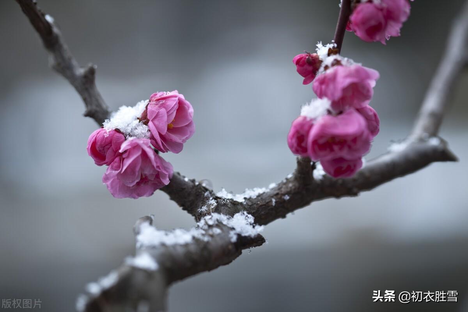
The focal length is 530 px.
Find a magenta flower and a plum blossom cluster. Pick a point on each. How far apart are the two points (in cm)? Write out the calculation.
Magenta flower: pixel (137, 171), depth ≈ 21.4 cm
Plum blossom cluster: pixel (335, 112), depth ≈ 19.5 cm
Difference in the image plane ≈ 7.9 cm
Depth difference = 21.4 − 19.5 = 1.9 cm
Total distance = √(difference in the image plane² + depth difference²) = √(7.9² + 1.9²) = 8.1 cm
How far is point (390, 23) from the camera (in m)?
0.20
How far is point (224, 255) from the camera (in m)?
0.20
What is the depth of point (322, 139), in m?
0.19
